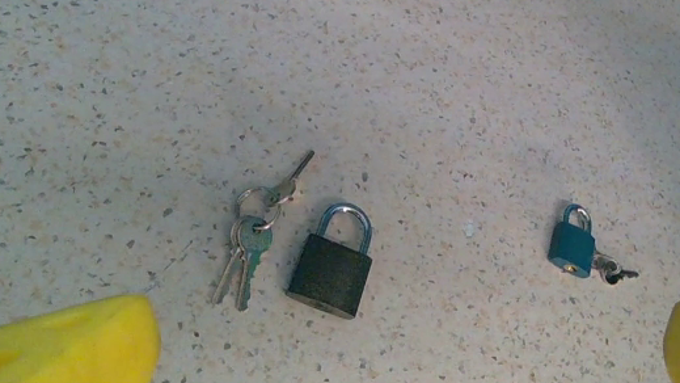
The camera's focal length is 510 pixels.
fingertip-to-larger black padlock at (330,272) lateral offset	left 34 mm
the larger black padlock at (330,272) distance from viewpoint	224 mm
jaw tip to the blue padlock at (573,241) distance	222 mm
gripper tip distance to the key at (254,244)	146 mm
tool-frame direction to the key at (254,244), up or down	down
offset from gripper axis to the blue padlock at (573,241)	right 94 mm, down 112 mm
